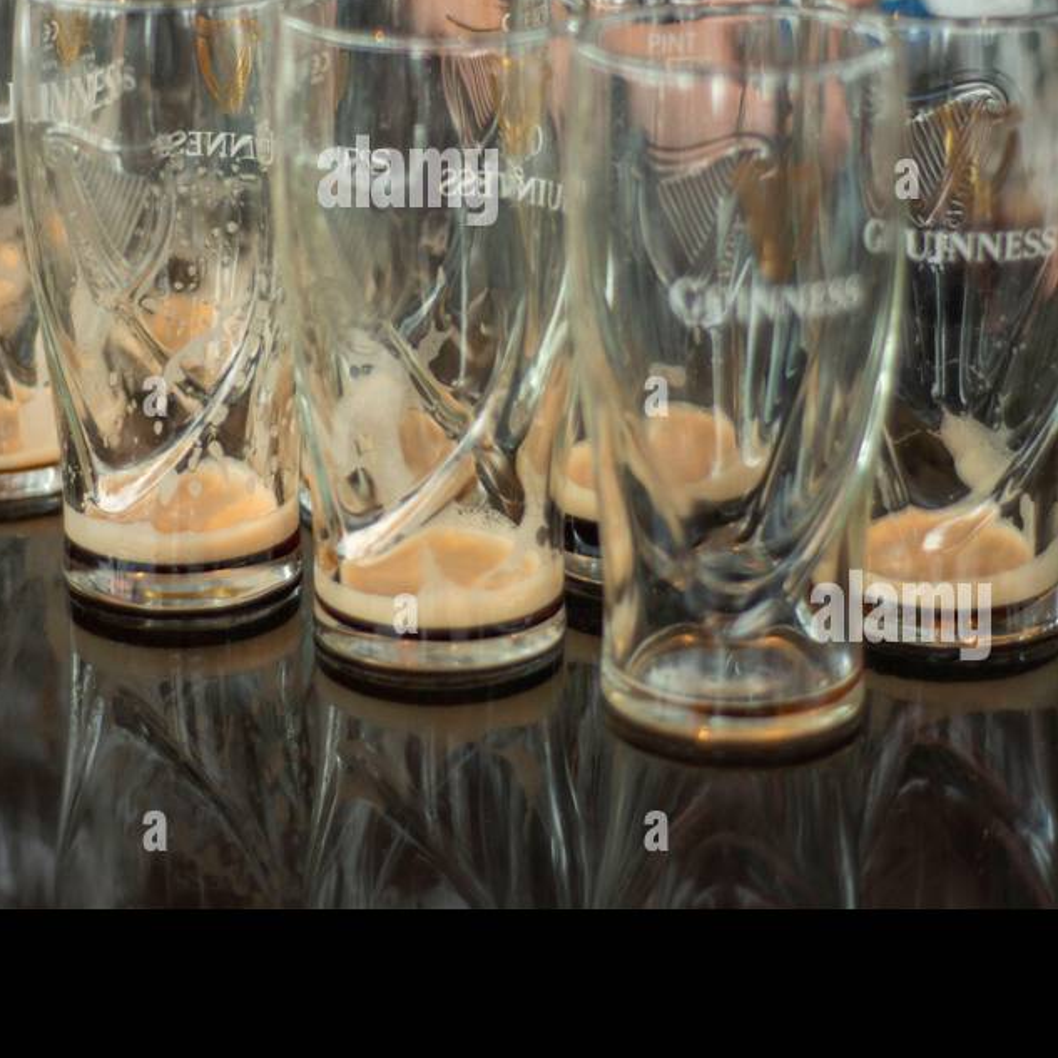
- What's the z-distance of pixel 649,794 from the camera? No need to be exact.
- I'd say 0.92 meters.
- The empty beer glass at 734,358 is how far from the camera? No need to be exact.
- Maybe 0.92 meters.
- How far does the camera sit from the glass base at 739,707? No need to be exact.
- Depth: 0.93 meters.
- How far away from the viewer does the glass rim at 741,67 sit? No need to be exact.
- Maybe 0.90 meters.
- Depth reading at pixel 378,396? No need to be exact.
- 0.96 meters or so.
